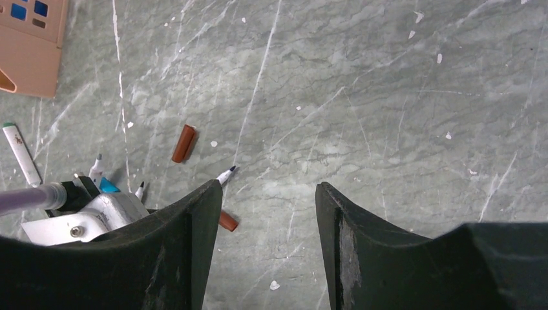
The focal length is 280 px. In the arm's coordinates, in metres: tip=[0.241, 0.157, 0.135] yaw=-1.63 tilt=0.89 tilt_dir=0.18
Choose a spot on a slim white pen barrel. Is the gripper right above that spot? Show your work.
Slim white pen barrel: at (12, 134)
Spot straight below the gripper: (311, 171)
Error right in the image: about -0.400 m
Error up in the image: about 0.043 m
Image right, in the arm's axes = (cos(yaw), sin(yaw)) = (cos(-1.63), sin(-1.63)) = (-0.059, -0.998)
Image up, in the arm's axes = (-sin(yaw), cos(yaw)) = (0.998, -0.059)
Move = error right * image right + error up * image up = -0.400 * (-0.059, -0.998) + 0.043 * (0.998, -0.059) = (0.067, 0.397) m
Goal = tip + move = (0.241, 0.157) + (0.067, 0.397) = (0.308, 0.554) m
Length of the move = sqrt(0.067^2 + 0.397^2) = 0.403 m
Lined up (within 0.02 m)? 0.403 >= 0.02, so no
